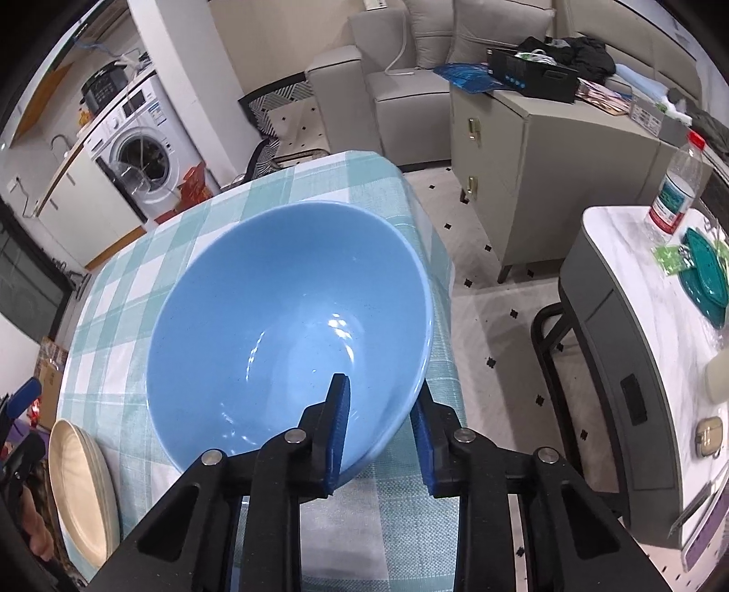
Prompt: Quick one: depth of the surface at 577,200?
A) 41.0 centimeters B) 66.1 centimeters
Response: A) 41.0 centimeters

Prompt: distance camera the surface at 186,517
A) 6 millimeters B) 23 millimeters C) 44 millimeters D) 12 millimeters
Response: C) 44 millimeters

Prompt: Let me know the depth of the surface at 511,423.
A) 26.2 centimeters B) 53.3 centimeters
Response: B) 53.3 centimeters

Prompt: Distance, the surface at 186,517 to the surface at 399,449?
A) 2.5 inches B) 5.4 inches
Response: B) 5.4 inches

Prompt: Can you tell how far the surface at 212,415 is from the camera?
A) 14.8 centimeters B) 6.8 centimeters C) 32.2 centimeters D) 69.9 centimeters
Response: A) 14.8 centimeters

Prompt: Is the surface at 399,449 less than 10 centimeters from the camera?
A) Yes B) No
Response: B) No

